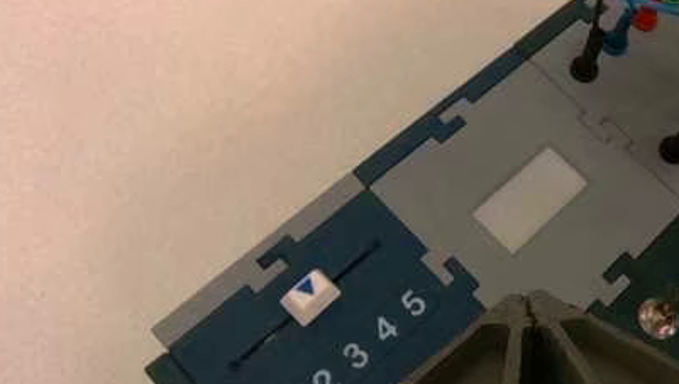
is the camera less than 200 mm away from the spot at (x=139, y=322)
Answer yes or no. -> No
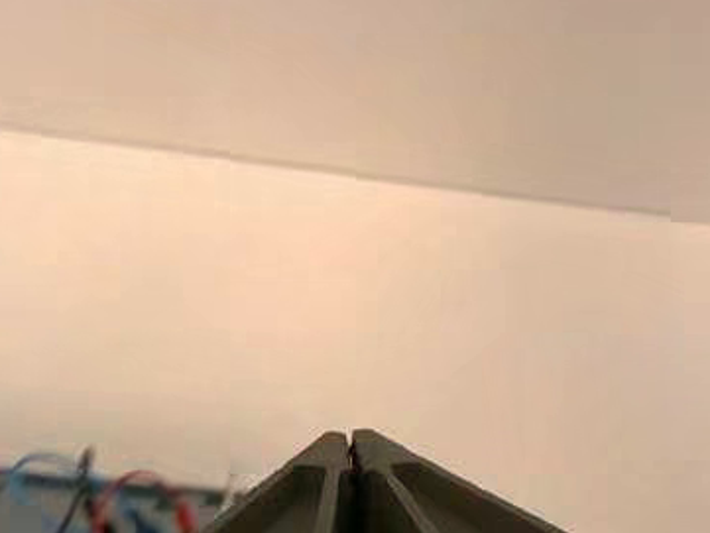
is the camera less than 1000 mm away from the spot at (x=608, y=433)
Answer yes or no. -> Yes
